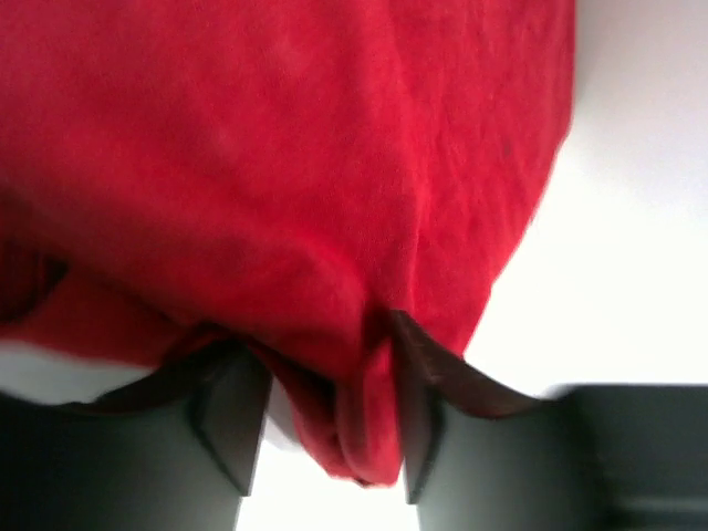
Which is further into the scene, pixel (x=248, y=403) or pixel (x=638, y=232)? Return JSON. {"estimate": "pixel (x=638, y=232)"}
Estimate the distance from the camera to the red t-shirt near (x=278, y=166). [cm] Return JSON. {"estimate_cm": 11.6}
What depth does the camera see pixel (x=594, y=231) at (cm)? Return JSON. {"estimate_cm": 33.7}
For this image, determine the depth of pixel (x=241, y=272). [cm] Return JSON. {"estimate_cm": 11.0}
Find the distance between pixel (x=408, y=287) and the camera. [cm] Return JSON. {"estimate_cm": 15.5}
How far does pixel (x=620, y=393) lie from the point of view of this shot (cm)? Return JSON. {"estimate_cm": 3.4}
